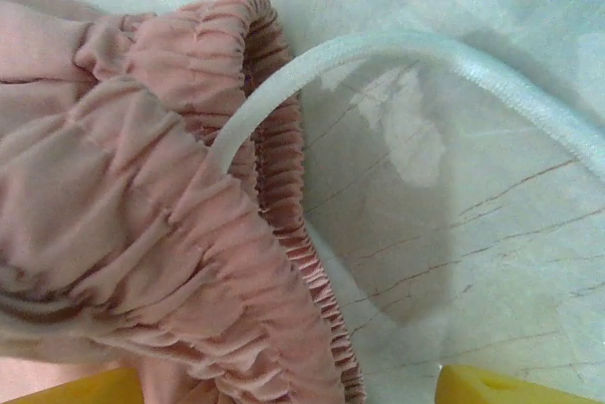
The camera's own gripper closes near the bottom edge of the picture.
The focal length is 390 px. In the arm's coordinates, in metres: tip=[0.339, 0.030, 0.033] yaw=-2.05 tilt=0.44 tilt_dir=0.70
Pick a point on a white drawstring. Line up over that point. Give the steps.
White drawstring: at (386, 50)
Spot straight below the gripper: (287, 388)
Offset right in the image ≈ 0.015 m
Offset up in the image ≈ 0.074 m
Image right, in the arm's axes = (cos(yaw), sin(yaw)) = (cos(-2.05), sin(-2.05)) = (-0.461, -0.887)
Image up, in the arm's axes = (-sin(yaw), cos(yaw)) = (0.887, -0.461)
Move = offset right × image right + offset up × image up = 0.015 × (-0.461, -0.887) + 0.074 × (0.887, -0.461) = (0.059, -0.047) m
Goal = tip + move = (0.339, 0.030) + (0.059, -0.047) = (0.398, -0.017) m
Length of the move = √(0.059² + (-0.047)²) = 0.075 m
Lined up already (within 0.02 m)? 0.075 ≥ 0.02, so no
